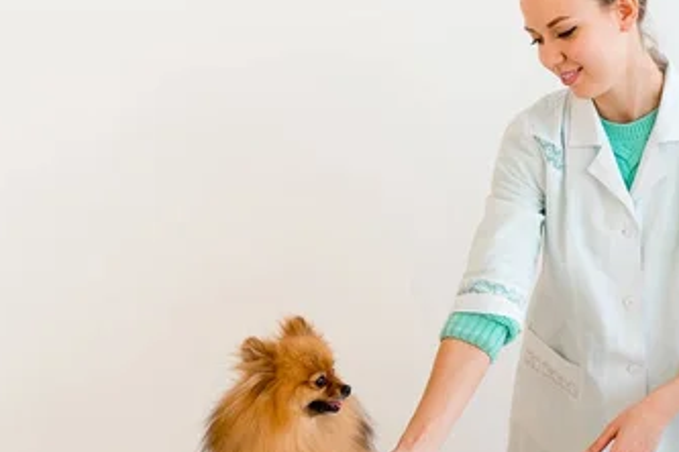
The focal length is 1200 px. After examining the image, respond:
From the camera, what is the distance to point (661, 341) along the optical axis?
2.05 metres

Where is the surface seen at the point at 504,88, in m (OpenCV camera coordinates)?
(0.37, -0.31, 2.71)

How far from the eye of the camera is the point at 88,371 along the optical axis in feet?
9.39

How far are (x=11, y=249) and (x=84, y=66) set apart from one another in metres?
0.45

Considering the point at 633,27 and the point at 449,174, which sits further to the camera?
the point at 449,174

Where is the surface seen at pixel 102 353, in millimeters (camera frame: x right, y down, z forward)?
(-548, 297, 2851)

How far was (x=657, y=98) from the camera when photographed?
2063 millimetres

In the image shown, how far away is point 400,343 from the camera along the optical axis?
9.26 feet

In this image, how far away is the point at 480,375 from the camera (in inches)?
75.4

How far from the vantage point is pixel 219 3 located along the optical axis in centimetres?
271

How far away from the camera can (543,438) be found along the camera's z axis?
2.18m

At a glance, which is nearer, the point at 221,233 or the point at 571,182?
the point at 571,182

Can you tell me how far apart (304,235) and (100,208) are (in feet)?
1.52

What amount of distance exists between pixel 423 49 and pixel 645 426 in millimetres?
1130

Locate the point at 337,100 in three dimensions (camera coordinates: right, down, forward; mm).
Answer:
(-4, -283, 2738)

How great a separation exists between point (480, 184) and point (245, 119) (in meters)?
0.55

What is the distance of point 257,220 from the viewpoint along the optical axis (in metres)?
2.79

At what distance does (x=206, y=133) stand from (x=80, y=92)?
291mm

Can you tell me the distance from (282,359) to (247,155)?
112cm

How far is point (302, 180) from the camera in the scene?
277 cm

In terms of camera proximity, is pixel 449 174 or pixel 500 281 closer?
pixel 500 281
